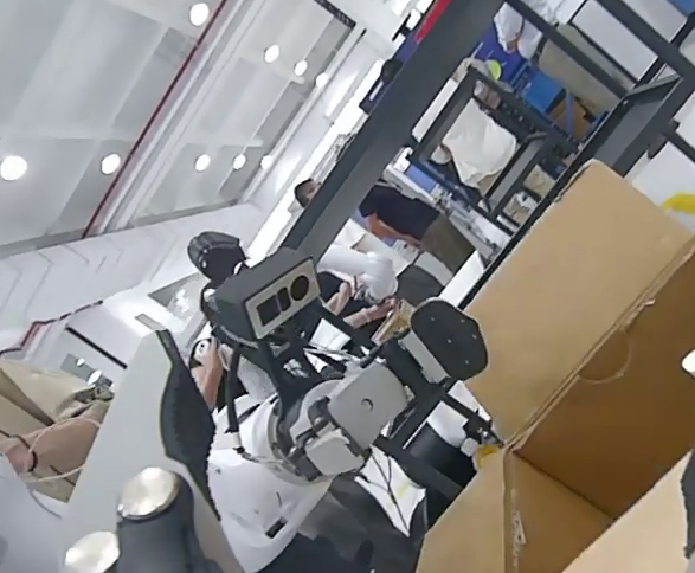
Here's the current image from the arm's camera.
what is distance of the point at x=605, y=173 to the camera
0.451 meters
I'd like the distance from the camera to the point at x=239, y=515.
0.501 meters
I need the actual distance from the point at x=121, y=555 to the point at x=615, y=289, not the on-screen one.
0.417 meters
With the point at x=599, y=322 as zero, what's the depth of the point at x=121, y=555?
-0.347 meters
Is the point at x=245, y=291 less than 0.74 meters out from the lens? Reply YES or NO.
YES
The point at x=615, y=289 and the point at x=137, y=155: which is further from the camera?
The point at x=137, y=155
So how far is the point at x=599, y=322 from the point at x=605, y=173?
0.130 meters
